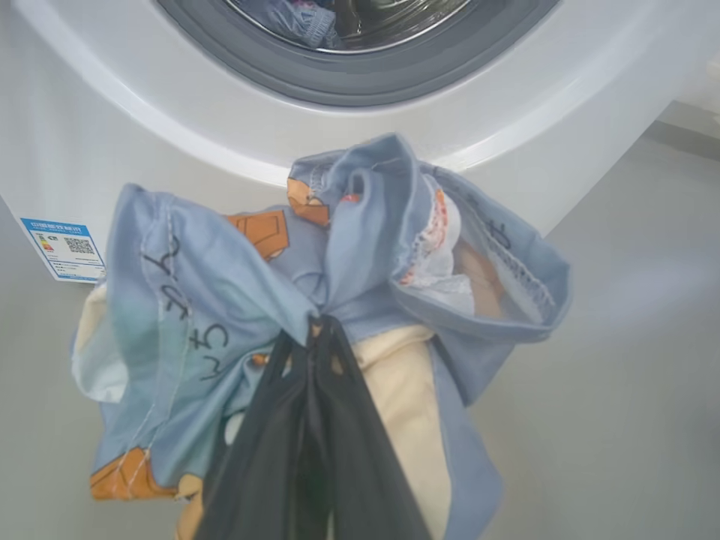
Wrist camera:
What's the range from the camera to the point at (127, 79)? Report lengths in cm. Digits only.

25.9

Compute the depth of the point at (534, 391) in camera coordinates. Report lengths in cm. Digits only.

55.6

Distance from the point at (255, 172) to the point at (536, 176)? Report lengths in cm. Digits only.

27.2

Is the distance from the camera to the point at (255, 172) greater than the distance to the point at (529, 375)? Return a boolean.

False

How far is the point at (43, 364) from where the picture was taken? Report lengths in cm. Digits only.

38.8

How far would I have to move to get from the point at (529, 69) to the point at (43, 364) in a straight line? Report lengths in cm. Digits only.

58.3

Pick the farther one: the point at (529, 69) or the point at (536, 176).

point at (536, 176)

How far apart, point to point, are the point at (534, 391) and the point at (529, 375)? Report lengths in cm. Digits only.

2.4

